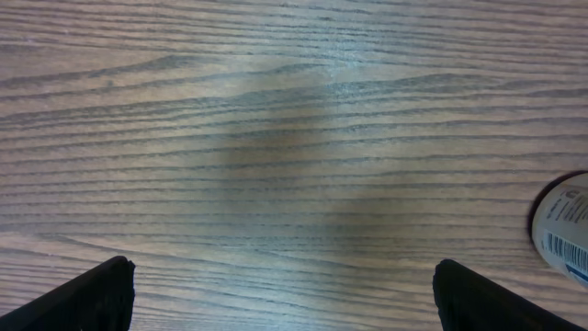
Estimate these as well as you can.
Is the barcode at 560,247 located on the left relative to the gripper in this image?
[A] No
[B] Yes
A
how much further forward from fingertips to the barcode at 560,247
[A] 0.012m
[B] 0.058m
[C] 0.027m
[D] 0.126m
B
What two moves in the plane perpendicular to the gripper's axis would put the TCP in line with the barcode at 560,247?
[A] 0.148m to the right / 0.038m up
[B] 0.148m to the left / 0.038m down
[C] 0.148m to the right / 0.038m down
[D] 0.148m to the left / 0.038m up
C
